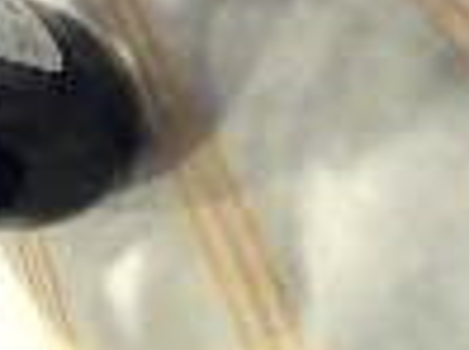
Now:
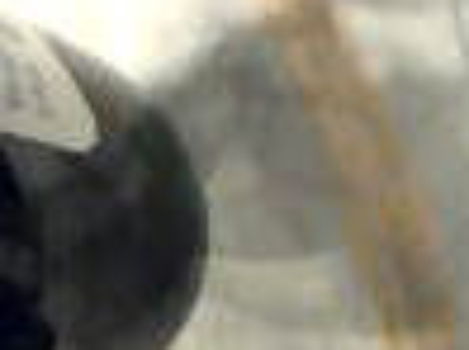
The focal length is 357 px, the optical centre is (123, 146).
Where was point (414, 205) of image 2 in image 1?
out of view
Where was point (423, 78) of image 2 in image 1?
out of view
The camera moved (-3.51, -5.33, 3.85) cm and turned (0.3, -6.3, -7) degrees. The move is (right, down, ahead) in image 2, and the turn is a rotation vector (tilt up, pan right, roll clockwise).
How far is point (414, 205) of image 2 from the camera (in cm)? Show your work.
Match in image 1: out of view, so can't triangulate
Estimated depth ≈ 5.4 cm
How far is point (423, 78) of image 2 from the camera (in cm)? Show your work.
Match in image 1: out of view, so can't triangulate
Estimated depth ≈ 5.5 cm
